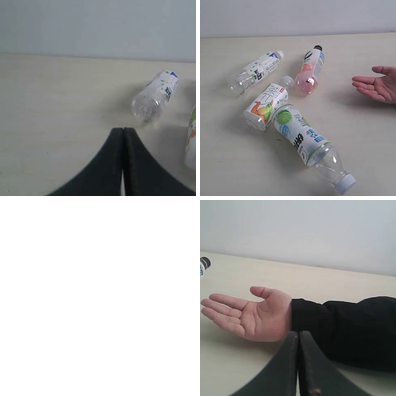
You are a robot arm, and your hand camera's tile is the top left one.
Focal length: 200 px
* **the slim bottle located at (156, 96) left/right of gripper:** right
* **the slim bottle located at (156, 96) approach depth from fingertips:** 27.4 centimeters
